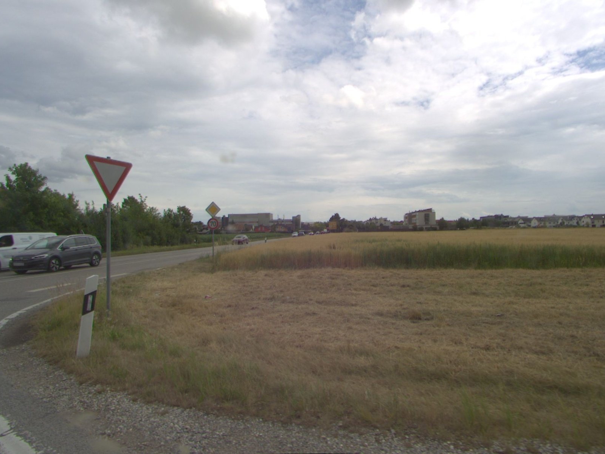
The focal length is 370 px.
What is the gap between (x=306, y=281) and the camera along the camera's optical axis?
11668 millimetres

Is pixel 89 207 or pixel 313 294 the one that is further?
pixel 89 207

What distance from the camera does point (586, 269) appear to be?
1336 cm

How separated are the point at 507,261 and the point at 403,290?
304 inches

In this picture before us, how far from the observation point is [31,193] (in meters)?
33.5

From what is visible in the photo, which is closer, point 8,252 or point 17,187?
point 8,252

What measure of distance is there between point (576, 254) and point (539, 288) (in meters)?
7.44

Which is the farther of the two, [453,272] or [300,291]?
[453,272]

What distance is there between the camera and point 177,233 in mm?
60385

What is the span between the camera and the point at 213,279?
39.9 feet

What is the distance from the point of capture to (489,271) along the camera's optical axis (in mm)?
13795

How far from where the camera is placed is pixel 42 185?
114 ft

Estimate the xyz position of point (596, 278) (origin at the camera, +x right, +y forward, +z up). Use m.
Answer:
(9.43, 11.51, -1.59)

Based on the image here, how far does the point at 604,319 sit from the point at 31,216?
132 ft

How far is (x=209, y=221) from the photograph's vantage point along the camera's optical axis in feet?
65.2

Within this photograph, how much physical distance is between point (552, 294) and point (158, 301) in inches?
378

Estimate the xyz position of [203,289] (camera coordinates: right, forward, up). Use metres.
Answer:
(-2.57, 9.82, -1.59)

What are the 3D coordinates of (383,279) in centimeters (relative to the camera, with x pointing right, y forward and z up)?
(270, 1221, -167)

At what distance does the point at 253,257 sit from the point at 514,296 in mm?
10429

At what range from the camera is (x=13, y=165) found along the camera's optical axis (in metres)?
35.2

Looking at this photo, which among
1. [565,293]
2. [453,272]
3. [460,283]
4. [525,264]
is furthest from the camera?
[525,264]

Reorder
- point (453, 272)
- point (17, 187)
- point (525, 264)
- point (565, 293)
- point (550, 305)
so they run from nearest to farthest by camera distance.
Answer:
point (550, 305) → point (565, 293) → point (453, 272) → point (525, 264) → point (17, 187)

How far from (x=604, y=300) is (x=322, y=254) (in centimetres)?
982
